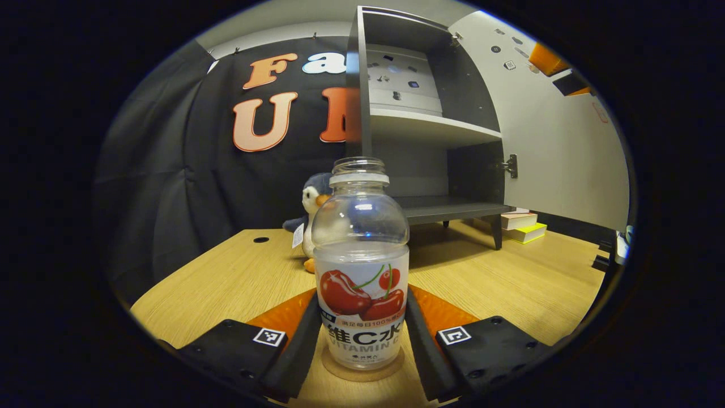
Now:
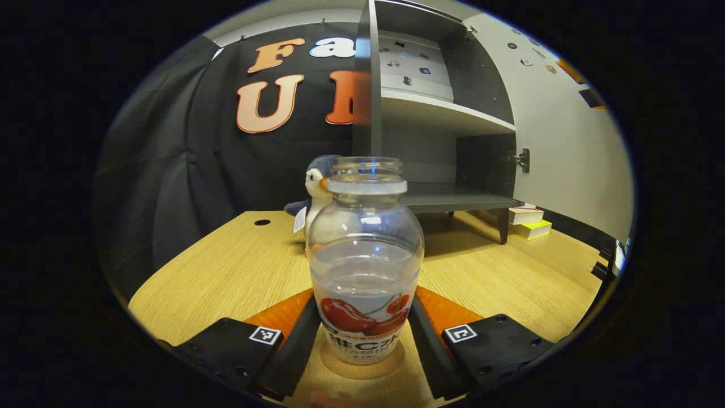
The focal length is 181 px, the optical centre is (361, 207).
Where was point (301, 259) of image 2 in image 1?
[300, 273]
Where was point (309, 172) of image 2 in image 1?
[305, 190]
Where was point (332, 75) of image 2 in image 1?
[324, 92]
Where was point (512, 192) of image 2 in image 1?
[503, 198]
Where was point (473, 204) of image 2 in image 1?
[466, 212]
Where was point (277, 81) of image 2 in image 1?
[272, 99]
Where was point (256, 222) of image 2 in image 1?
[255, 239]
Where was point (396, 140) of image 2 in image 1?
[387, 156]
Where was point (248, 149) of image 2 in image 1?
[245, 168]
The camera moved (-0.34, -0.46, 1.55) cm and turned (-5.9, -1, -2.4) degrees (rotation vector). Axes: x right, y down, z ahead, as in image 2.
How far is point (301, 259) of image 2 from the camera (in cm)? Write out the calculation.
Same point in image 1: (300, 273)
Lens distortion: too large to triangulate
Depth by eye ~ 33.0 cm
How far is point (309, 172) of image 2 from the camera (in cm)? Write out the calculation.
Same point in image 1: (305, 190)
Lens distortion: small
With the camera's turn undone = (305, 190) rotated by (5.9, 1, 2.4) degrees = (309, 169)
Parallax in y = 169 - 172 = -3 px, too small to triangulate
Depth by eye ~ 31.3 cm
